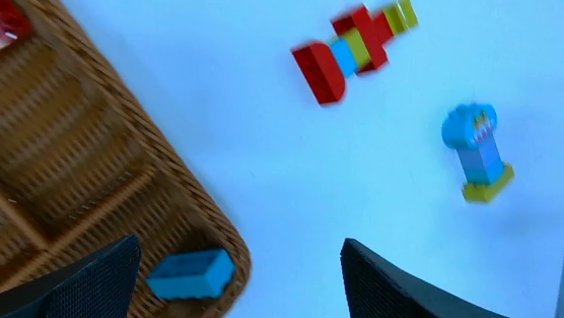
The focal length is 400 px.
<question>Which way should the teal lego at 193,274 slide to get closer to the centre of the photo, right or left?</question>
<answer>right</answer>
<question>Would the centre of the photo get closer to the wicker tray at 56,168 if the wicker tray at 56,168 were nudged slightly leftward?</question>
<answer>no</answer>
